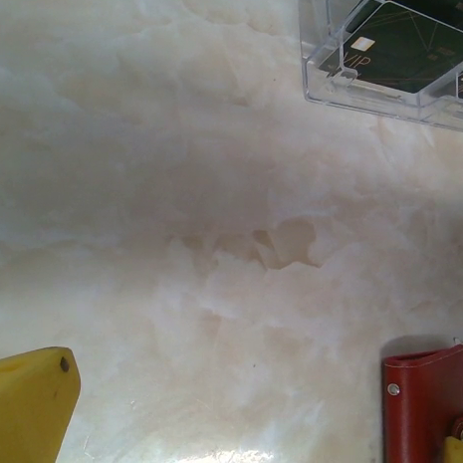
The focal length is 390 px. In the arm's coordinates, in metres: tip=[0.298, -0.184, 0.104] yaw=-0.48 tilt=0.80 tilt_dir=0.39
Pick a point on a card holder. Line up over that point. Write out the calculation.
Card holder: pixel (417, 403)
Spot straight below the gripper: (155, 328)
Offset right in the picture ≈ 0.146 m
Offset up in the picture ≈ -0.049 m
Picture right, in the arm's axes = (cos(yaw), sin(yaw)) = (cos(-0.48), sin(-0.48)) = (0.887, -0.462)
Picture up, in the arm's axes = (-sin(yaw), cos(yaw)) = (0.462, 0.887)
Move = offset right × picture right + offset up × picture up = 0.146 × (0.887, -0.462) + (-0.049) × (0.462, 0.887) = (0.107, -0.111) m
Goal = tip + move = (0.298, -0.184) + (0.107, -0.111) = (0.405, -0.295) m
Length of the move = √(0.107² + (-0.111)²) = 0.154 m
Lined up before the move (within 0.02 m)? 0.154 ≥ 0.02, so no
